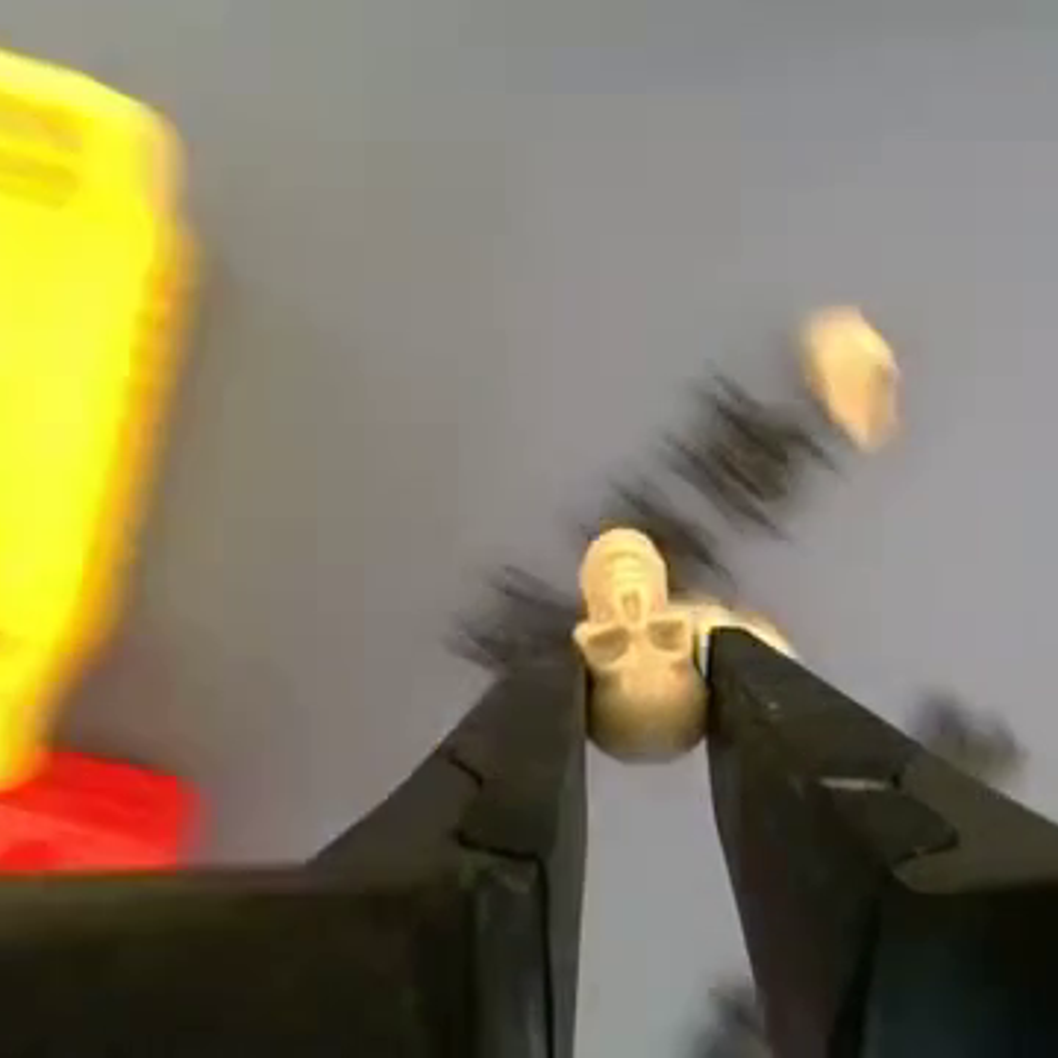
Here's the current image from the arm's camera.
### Please work out how wide the tiny whitish skull-shaped trinket seen at (633, 636) is. Give it in inches. Answer in a sentence.
The span of the tiny whitish skull-shaped trinket seen at (633, 636) from edge to edge is 0.5 inches.

### What is the true length of the tiny whitish skull-shaped trinket seen at (633, 636), not its size in pixels, in inches? Answer in a sentence.
Measured end to end, the tiny whitish skull-shaped trinket seen at (633, 636) is approximately 1.0 inches.

